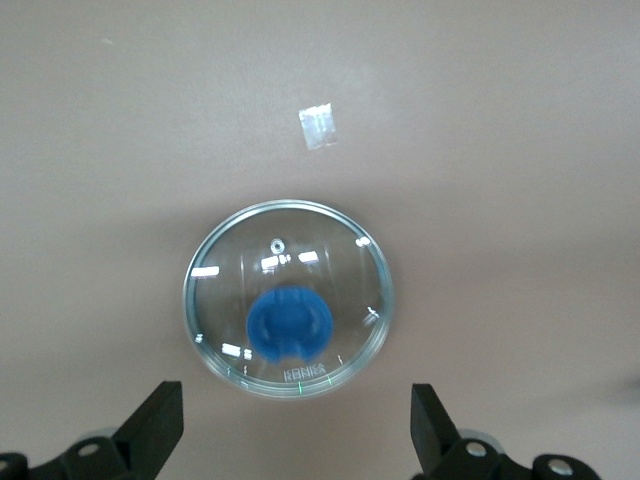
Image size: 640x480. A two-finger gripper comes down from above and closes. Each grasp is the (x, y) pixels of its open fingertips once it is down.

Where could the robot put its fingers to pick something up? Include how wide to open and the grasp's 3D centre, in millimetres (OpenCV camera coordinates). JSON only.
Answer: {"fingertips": [[236, 313], [341, 307]], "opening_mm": 80, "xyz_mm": [-26, 51, 297]}

